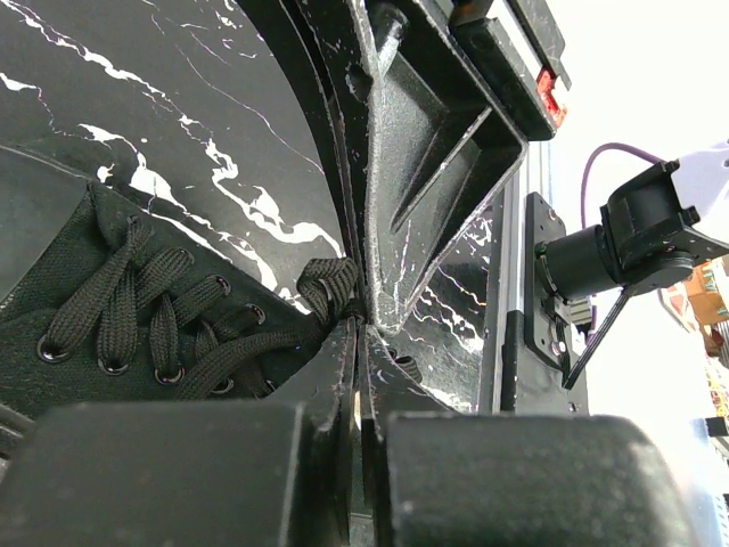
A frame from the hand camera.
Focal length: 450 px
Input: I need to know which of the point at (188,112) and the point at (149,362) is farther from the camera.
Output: The point at (188,112)
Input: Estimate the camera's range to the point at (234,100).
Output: 10.2 in
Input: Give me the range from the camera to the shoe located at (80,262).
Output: 5.4 in
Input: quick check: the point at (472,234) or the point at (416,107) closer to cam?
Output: The point at (416,107)
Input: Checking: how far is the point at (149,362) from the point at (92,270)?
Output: 1.3 in
